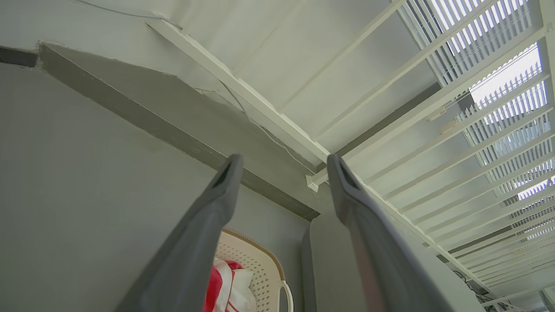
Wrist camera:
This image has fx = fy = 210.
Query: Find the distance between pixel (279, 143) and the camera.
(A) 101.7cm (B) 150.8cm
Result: A
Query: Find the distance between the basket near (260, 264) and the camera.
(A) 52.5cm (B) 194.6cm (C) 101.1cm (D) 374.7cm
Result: A
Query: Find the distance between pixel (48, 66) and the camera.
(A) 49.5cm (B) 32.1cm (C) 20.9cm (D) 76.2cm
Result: A
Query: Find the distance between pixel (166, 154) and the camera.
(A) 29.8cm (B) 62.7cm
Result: B
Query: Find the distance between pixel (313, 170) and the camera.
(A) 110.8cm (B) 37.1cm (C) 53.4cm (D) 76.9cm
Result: A
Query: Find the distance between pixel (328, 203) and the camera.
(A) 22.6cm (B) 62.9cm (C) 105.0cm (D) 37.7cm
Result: C
